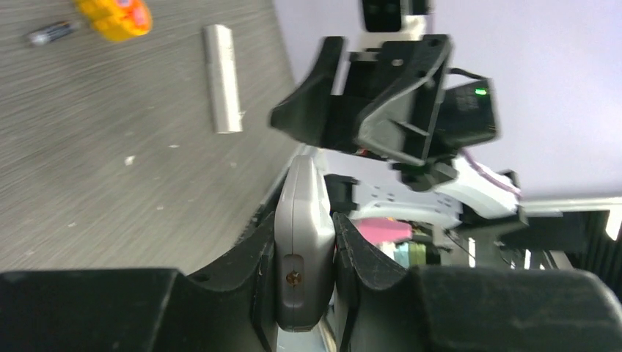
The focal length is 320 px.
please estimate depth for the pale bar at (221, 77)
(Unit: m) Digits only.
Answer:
0.450
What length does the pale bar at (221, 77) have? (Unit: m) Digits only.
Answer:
0.153
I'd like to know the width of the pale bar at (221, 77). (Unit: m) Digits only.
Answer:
0.039
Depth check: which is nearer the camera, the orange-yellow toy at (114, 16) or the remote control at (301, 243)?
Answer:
remote control
